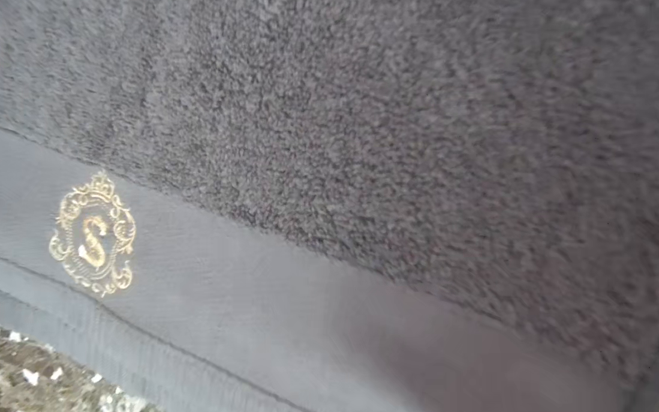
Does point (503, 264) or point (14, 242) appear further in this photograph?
point (14, 242)

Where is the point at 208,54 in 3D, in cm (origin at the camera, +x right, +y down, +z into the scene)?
(-4.4, -5.1, 14.8)

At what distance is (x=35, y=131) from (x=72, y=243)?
4.8 centimetres

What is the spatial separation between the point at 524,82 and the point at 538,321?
67mm

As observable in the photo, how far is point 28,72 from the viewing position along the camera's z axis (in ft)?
0.549

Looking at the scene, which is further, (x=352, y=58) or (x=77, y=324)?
(x=77, y=324)

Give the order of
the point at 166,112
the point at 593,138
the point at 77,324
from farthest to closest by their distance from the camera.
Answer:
the point at 77,324 > the point at 166,112 > the point at 593,138

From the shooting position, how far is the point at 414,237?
13.7 cm

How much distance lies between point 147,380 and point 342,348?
0.093 meters

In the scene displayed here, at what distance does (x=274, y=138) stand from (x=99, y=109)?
7.7cm

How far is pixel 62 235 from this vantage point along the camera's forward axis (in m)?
0.165

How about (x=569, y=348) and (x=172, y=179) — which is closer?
(x=569, y=348)

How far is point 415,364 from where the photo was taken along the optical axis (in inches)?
5.47

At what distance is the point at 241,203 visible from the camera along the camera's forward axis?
0.482 ft

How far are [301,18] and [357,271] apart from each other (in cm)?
8.1

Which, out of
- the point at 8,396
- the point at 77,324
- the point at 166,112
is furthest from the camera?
the point at 8,396

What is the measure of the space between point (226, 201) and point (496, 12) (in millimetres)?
102

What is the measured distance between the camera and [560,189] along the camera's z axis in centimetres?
12.8

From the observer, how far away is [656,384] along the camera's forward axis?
12.6 centimetres

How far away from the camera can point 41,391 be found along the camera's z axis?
192mm

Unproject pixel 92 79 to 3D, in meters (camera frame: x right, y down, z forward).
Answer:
(-0.097, -0.048, 0.160)

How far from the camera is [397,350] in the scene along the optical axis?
5.52 inches

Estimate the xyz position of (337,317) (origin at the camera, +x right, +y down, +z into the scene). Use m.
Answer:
(0.002, 0.038, 0.143)
